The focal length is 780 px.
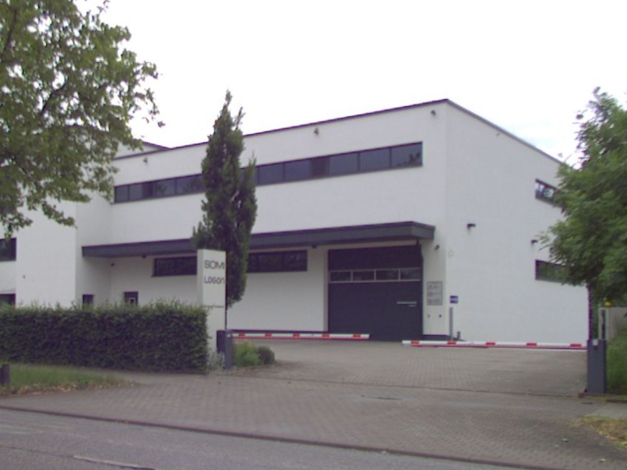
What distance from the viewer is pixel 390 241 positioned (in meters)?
32.5

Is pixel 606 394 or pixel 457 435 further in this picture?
pixel 606 394

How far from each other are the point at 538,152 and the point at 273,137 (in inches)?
546

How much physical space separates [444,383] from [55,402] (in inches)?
340

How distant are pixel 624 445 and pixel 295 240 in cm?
2256

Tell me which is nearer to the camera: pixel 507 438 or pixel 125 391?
pixel 507 438

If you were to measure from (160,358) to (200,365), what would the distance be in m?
1.16

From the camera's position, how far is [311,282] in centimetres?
3426

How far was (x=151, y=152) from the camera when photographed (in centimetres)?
4409

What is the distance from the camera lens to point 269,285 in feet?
116

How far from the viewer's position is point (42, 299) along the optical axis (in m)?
39.5

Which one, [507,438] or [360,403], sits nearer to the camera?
[507,438]

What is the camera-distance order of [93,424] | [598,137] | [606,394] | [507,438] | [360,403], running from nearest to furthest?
[507,438], [93,424], [360,403], [606,394], [598,137]

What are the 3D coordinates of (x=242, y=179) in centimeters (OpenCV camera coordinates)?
(-215, -160, 2354)

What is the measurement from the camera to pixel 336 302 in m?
34.1

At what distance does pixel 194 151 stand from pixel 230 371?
66.1ft

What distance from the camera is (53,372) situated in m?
17.7

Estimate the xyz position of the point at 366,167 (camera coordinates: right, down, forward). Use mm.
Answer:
(2000, -2669, 33487)

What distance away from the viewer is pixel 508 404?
46.4ft

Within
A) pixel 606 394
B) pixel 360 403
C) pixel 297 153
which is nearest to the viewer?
pixel 360 403

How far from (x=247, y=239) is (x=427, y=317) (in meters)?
10.9

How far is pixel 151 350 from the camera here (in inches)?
781

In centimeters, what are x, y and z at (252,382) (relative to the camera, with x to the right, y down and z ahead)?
(-142, 330, 1801)
